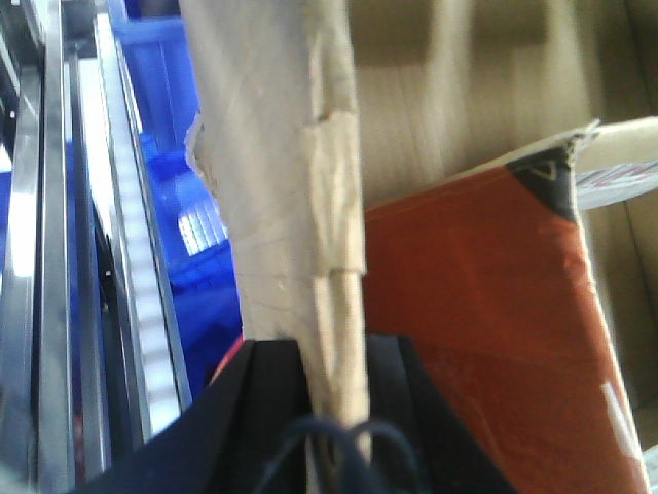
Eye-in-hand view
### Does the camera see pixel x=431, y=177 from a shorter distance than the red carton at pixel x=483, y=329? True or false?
false

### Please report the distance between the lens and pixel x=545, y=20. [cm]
The depth is 33.9cm.

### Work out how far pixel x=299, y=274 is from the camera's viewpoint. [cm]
I'd estimate 10.0cm.

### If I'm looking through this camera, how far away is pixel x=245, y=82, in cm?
Somewhere near 12.6cm.

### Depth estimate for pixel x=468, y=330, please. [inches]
Somewhere near 7.4in.

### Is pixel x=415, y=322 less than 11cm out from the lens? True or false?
false

